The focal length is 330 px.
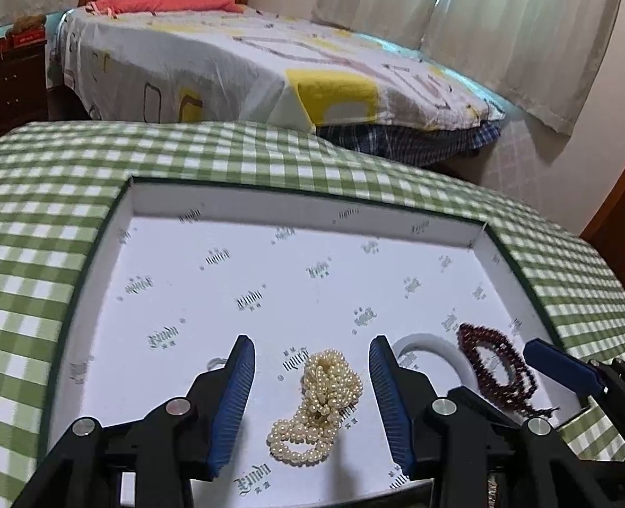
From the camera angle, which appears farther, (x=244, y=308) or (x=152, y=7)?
(x=152, y=7)

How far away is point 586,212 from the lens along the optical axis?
1.23 metres

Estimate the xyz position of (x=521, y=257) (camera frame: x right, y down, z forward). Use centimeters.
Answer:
(26.0, 0.3, 34.7)

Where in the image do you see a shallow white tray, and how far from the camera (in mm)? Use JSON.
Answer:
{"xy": [260, 208], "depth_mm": 249}

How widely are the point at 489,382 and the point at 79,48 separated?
167.0 cm

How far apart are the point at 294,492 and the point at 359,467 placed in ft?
0.12

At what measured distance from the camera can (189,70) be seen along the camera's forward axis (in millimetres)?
516

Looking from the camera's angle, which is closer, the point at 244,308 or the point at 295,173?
the point at 244,308

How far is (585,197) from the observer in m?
1.21

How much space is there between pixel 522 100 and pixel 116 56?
1685mm

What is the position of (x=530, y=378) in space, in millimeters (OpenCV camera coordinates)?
(161, 91, 189)

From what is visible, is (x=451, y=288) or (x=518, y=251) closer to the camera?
(x=451, y=288)

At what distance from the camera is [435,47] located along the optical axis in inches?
54.52

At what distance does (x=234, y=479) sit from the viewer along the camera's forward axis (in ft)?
0.40

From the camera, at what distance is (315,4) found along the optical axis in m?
1.69

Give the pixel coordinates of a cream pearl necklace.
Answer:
(318, 399)

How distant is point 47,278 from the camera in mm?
167

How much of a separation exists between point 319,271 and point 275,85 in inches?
12.33

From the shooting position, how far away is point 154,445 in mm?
60
